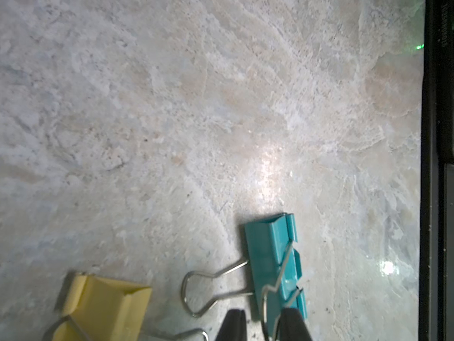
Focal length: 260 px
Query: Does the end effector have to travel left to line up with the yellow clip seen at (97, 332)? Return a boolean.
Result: true
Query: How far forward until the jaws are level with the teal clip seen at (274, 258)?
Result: 2.7 cm
